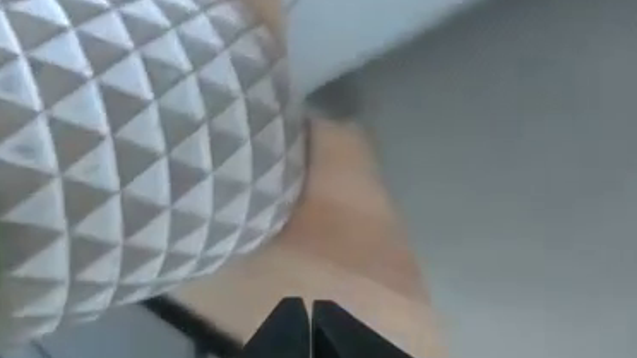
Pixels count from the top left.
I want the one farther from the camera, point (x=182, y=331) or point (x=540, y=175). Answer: Point (x=182, y=331).
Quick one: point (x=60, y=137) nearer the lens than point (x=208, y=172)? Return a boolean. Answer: True
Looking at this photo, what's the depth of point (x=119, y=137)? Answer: ~16.6 centimetres.
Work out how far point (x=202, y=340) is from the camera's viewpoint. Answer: ~29.9 centimetres.
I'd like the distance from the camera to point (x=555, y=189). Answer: ~16.5 centimetres.
